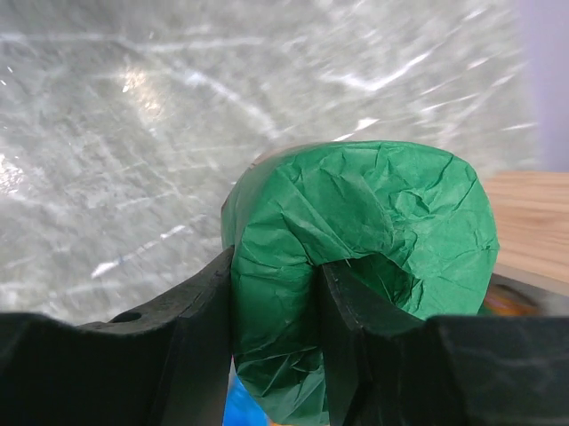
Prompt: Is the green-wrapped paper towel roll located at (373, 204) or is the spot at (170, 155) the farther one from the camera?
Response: The spot at (170, 155), it's more distant.

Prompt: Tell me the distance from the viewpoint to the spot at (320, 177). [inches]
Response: That's 4.5in.

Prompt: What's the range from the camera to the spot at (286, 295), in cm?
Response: 11.6cm, roughly.

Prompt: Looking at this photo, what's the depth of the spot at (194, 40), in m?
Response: Approximately 0.304m.

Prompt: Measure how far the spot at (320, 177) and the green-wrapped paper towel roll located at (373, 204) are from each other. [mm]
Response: roughly 19mm

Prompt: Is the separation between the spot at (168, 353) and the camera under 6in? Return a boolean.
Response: True

